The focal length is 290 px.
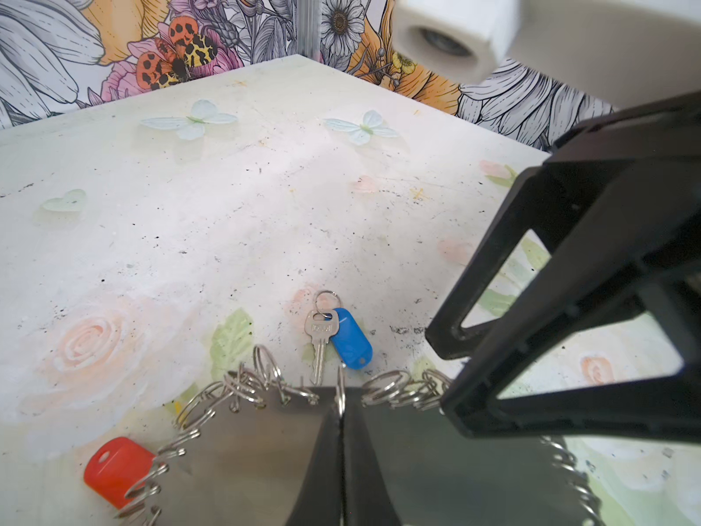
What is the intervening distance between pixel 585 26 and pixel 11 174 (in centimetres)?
45.2

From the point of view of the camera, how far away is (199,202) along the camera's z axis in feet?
0.967

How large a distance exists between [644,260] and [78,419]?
0.838ft

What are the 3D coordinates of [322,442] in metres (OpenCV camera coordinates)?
(-0.007, 0.043, 0.077)

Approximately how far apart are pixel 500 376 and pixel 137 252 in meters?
0.278

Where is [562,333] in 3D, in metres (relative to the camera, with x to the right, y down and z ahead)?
(0.053, 0.016, 0.075)

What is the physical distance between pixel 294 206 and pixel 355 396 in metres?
0.231

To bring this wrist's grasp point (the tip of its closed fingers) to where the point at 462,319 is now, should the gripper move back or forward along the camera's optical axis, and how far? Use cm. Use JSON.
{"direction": "forward", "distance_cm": 2.8}

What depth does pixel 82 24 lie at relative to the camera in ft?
1.202

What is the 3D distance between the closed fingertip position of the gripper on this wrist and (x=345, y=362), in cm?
11.4

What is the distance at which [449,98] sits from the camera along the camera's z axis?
0.585 meters

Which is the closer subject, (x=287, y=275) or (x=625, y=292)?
(x=625, y=292)

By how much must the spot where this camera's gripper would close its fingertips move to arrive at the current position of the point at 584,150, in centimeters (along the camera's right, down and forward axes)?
(7.9, -8.2, 0.1)

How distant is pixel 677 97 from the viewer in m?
0.079

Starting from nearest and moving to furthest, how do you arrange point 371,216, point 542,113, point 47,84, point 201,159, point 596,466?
point 596,466, point 371,216, point 201,159, point 47,84, point 542,113

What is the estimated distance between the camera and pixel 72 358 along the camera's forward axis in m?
0.188

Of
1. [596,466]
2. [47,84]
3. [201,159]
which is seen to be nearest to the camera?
[596,466]

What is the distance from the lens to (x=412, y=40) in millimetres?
87

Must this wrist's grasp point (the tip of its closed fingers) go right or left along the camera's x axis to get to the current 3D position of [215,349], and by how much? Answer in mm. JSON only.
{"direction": "left", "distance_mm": 91}

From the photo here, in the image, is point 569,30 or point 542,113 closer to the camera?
point 569,30

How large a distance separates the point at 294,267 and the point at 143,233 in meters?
0.140

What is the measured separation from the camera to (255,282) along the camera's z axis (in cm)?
24.3

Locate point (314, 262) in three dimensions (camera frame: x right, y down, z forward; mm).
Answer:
(-33, -1, 265)

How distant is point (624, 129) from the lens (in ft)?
0.293

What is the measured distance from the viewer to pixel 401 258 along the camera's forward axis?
28.4cm

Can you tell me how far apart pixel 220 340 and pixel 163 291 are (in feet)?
0.209

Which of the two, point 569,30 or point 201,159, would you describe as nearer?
point 569,30
